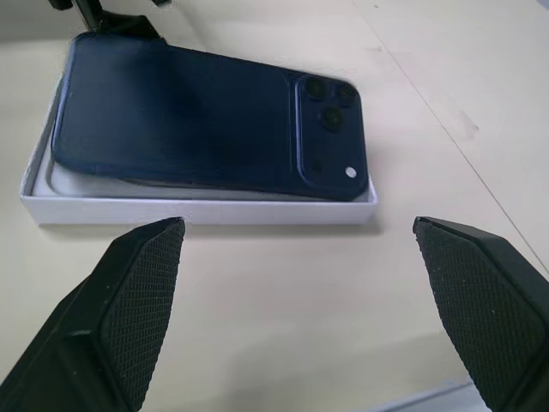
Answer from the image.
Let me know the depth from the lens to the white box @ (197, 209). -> roughly 167 mm
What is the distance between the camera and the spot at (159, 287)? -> roughly 79 mm
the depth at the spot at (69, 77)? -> roughly 159 mm
